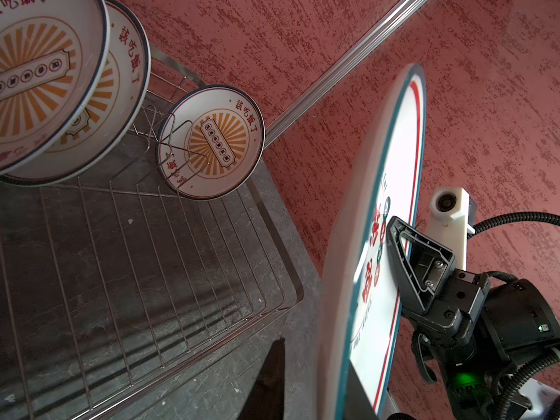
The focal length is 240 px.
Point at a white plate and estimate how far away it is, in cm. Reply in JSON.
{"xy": [92, 136], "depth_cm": 20.5}
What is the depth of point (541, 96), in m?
0.549
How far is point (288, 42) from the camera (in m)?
0.580
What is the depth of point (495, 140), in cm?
58.3
